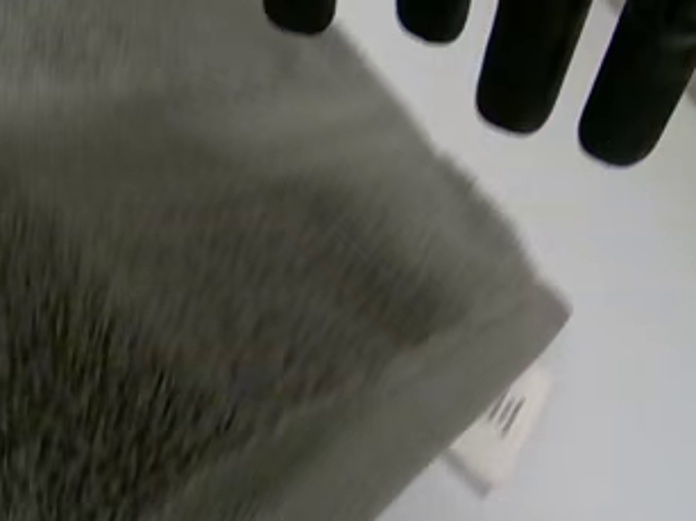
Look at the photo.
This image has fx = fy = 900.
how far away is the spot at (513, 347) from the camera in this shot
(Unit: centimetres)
34.6
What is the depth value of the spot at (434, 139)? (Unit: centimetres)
39.3
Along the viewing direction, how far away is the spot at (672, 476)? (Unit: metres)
0.367
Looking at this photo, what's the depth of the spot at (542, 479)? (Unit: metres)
0.321
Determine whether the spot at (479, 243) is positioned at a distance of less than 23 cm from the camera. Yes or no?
No
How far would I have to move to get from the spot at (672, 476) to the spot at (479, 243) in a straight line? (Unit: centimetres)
12.3
